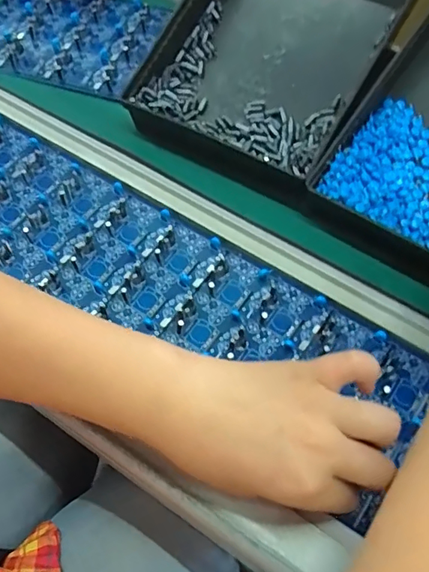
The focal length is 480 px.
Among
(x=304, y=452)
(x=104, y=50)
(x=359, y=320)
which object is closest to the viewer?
(x=304, y=452)

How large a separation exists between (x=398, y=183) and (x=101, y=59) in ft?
0.972

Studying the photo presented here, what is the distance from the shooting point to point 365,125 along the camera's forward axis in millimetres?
404

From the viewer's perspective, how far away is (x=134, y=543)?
38.6 cm

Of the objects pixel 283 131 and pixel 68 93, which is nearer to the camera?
pixel 283 131

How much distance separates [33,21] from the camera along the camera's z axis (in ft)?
1.664

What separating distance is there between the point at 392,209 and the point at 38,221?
0.912 ft

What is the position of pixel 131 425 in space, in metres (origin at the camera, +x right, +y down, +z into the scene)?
(-0.047, 0.078, 0.254)

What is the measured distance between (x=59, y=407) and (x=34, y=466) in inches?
10.09

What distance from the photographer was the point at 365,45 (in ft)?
1.416

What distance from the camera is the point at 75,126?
0.453 m

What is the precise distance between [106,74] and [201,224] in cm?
17.8

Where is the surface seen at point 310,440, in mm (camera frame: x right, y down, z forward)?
(48, 78, 236)

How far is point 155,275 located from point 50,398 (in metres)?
0.148

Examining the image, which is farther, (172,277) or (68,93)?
(68,93)

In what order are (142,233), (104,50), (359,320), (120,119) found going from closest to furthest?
(359,320) < (142,233) < (120,119) < (104,50)

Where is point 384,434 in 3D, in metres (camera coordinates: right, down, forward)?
(0.086, 0.077, 0.243)

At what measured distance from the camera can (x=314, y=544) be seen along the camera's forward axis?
0.272m

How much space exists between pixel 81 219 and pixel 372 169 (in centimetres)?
23.1

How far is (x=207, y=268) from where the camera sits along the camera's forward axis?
38.7 cm

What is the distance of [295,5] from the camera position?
18.00 inches

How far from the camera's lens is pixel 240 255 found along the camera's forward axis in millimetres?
394
